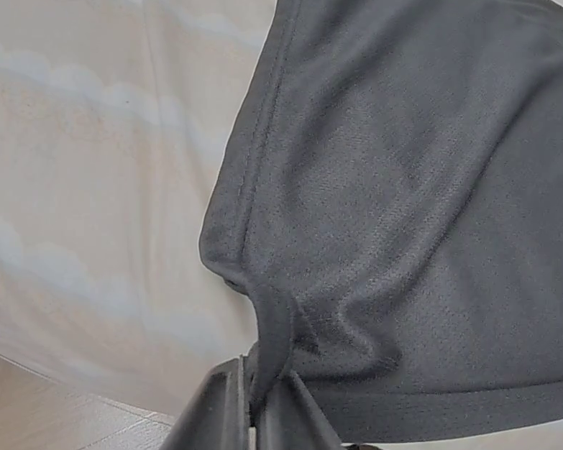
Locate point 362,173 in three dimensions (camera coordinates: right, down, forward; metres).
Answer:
(0.034, -0.021, 0.153)

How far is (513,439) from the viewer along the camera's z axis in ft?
0.465

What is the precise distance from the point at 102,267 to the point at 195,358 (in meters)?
0.046

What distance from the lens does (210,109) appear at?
6.10 inches

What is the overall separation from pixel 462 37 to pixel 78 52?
0.756 feet

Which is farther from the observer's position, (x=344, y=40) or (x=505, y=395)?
(x=344, y=40)

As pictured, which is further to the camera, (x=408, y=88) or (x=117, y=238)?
(x=408, y=88)

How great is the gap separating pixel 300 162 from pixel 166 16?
111mm

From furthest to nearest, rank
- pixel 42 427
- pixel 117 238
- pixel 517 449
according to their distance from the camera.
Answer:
1. pixel 42 427
2. pixel 517 449
3. pixel 117 238

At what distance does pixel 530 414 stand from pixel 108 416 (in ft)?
1.592

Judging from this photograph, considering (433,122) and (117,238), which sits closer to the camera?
(117,238)

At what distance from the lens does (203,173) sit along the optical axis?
0.467 feet

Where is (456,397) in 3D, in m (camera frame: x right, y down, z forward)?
(0.064, 0.064, 0.127)

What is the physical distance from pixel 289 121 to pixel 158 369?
115 millimetres

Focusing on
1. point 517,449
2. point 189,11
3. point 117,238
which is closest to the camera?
point 117,238

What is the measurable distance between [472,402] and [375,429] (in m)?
0.039

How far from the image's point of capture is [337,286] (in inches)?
5.08

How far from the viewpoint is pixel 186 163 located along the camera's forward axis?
14.2 centimetres

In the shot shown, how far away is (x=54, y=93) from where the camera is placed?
0.137 meters

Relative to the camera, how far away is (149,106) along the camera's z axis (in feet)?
0.482

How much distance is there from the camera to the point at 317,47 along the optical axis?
0.590 ft

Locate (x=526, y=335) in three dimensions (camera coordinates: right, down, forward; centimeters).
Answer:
(10.1, 4.7, 13.8)

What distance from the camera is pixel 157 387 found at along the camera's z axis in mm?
159
